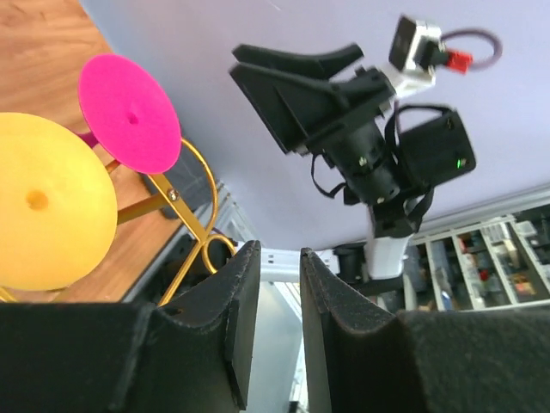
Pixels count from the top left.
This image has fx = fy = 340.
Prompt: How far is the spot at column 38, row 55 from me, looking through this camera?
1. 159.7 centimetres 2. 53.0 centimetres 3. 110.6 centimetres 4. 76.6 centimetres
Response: 2. 53.0 centimetres

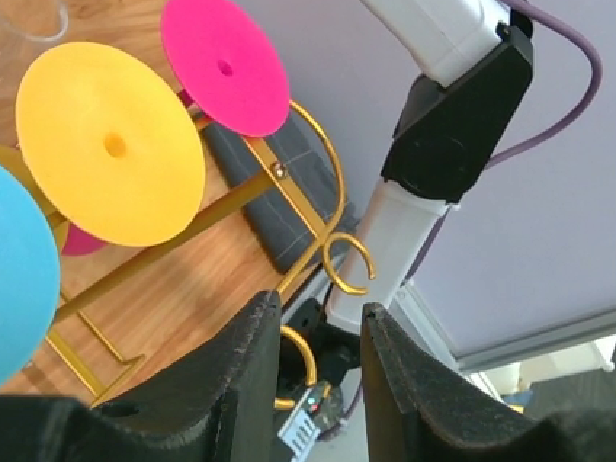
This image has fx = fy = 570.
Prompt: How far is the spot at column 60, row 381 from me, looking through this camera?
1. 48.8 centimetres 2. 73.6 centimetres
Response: 1. 48.8 centimetres

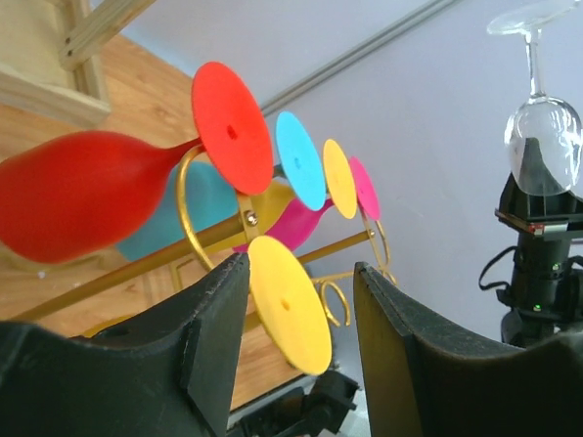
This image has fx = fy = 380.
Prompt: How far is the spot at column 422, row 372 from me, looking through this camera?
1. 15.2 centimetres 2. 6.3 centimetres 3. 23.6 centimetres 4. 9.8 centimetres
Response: 2. 6.3 centimetres

